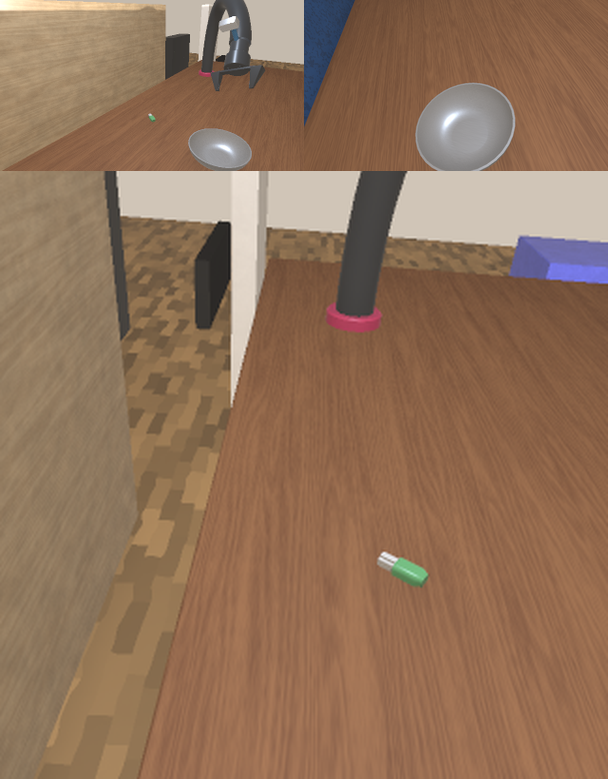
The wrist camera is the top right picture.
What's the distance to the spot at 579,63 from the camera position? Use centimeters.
About 37.0 cm.
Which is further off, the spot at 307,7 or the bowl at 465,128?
The spot at 307,7.
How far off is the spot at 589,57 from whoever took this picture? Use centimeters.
About 37.3 cm.
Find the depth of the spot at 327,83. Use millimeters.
About 575 mm.
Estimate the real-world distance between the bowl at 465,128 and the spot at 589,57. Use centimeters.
About 24.1 cm.
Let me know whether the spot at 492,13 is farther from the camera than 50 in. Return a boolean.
False
